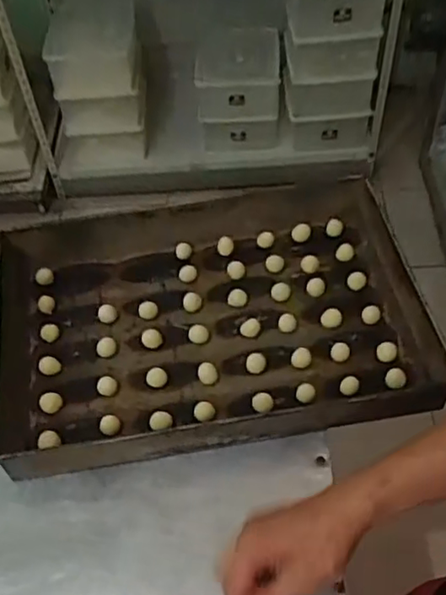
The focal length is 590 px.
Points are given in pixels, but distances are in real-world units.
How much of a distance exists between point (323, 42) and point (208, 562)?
1.80 m

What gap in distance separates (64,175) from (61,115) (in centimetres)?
19.8

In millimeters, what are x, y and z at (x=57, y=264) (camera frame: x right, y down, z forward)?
(-229, -37, 851)

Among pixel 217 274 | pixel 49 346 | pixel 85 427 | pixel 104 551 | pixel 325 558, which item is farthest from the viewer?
pixel 217 274

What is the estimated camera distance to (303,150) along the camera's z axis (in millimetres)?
2288

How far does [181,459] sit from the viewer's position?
63.4 centimetres

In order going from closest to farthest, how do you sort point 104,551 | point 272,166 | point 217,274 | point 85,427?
point 104,551 → point 85,427 → point 217,274 → point 272,166

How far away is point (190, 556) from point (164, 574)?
31 millimetres

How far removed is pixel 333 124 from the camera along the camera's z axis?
7.274 ft

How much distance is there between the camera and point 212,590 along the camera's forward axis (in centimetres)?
52.0

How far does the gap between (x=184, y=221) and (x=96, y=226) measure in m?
0.12

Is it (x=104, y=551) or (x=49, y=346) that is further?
(x=49, y=346)

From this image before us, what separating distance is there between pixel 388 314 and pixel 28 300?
1.528 ft

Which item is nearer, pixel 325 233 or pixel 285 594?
pixel 285 594

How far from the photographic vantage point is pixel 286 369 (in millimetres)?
711

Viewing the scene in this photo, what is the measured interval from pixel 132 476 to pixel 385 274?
411 millimetres

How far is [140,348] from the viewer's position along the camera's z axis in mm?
755

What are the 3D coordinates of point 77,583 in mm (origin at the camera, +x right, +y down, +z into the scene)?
(-145, 282, 534)

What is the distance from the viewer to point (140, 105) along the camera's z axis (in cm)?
215.9

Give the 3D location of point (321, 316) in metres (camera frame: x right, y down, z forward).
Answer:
(0.125, 0.030, 0.760)

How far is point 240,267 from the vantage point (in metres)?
0.82

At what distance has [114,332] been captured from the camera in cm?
76.7
